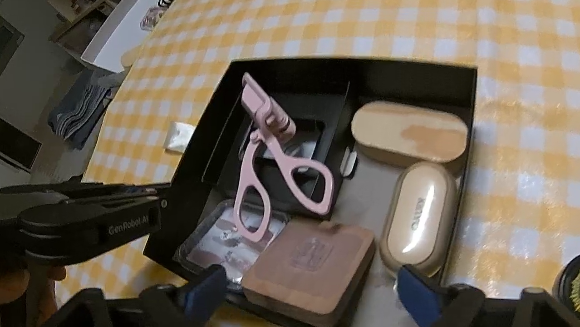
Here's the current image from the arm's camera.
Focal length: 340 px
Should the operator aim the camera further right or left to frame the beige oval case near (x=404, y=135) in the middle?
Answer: right
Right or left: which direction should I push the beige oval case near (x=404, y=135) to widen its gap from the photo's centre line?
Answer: right
